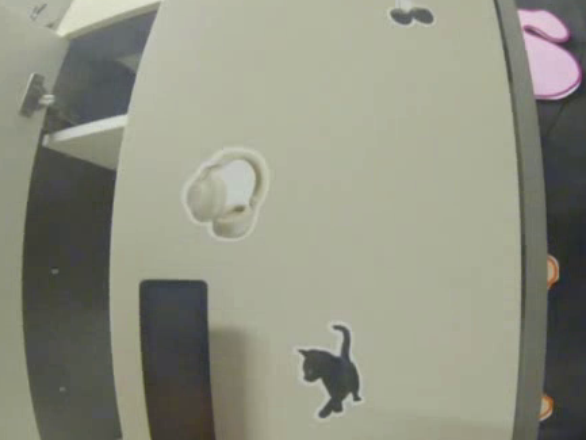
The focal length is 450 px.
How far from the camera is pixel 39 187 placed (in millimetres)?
437

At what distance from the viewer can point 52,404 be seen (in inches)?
16.23

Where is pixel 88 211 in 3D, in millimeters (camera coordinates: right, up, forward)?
(-269, 22, 525)

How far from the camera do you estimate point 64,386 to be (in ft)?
1.44

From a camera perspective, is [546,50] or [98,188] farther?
[546,50]

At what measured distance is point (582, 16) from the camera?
623mm

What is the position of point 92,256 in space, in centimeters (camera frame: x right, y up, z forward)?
(-26.6, -4.3, 52.8)

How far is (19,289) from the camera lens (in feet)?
1.29

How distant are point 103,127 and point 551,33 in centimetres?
74.5

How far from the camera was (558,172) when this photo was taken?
59.3 centimetres

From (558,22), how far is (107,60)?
0.76m

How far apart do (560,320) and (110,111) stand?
75.3 centimetres

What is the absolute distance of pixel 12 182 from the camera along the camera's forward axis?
0.39 meters

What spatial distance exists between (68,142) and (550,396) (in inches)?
31.13

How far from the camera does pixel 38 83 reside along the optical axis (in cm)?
41.2

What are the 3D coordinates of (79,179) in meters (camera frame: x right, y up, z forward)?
(-0.275, 0.068, 0.507)

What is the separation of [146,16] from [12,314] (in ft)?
1.30

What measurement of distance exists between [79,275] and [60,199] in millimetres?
109

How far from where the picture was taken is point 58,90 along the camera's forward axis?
0.45 m
